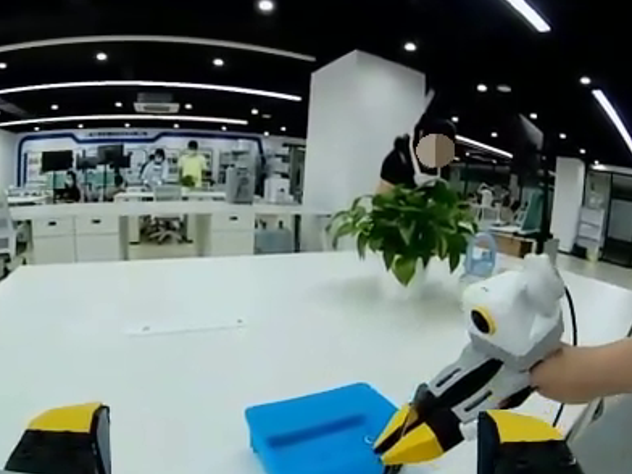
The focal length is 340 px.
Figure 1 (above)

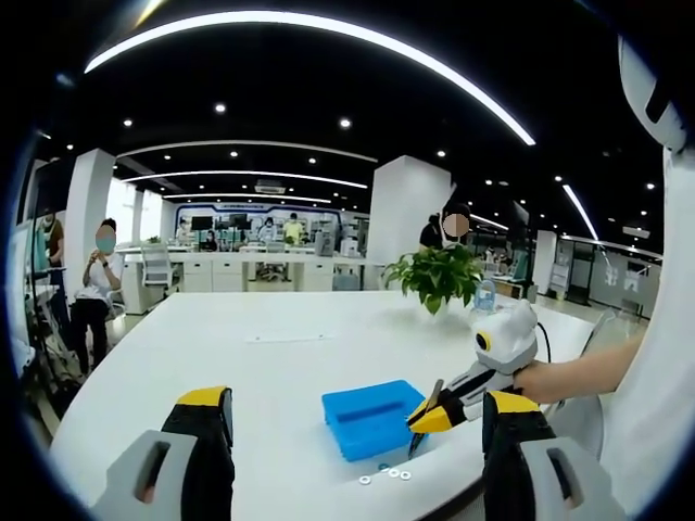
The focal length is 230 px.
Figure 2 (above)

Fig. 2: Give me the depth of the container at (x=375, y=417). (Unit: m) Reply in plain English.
About 0.364 m from the camera.
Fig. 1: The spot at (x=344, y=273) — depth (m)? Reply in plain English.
Approximately 1.133 m.
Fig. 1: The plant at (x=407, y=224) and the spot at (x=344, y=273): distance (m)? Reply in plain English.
The distance is about 0.388 m.
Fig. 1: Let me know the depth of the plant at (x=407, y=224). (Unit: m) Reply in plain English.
The camera is 0.797 m from the plant at (x=407, y=224).
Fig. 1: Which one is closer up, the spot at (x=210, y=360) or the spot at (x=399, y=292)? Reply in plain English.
The spot at (x=210, y=360), it seems.
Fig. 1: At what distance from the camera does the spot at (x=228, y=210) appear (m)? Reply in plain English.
Somewhere near 2.803 m.
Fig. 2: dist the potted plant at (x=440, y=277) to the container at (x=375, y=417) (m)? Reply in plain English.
About 0.552 m.
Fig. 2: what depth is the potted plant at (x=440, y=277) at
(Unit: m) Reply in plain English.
Approximately 0.779 m.
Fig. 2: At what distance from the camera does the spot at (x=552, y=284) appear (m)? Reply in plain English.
It's about 4.765 m away.
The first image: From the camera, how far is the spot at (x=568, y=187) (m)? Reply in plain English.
5.198 m, roughly.
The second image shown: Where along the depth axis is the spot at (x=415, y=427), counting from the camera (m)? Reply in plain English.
About 0.225 m from the camera.
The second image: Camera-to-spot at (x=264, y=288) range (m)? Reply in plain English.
4.128 m.
